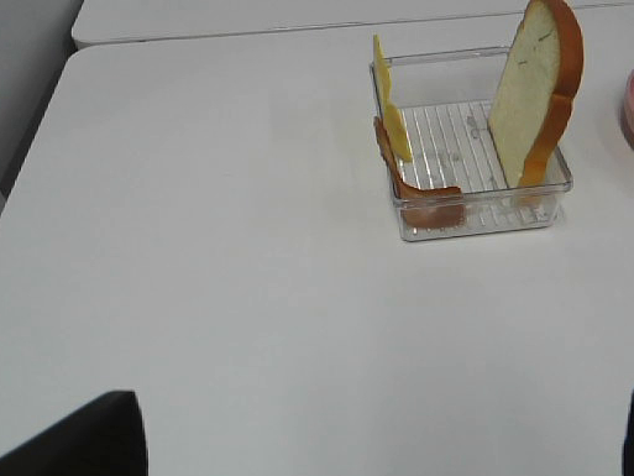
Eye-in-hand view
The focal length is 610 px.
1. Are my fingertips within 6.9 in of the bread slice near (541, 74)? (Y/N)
N.
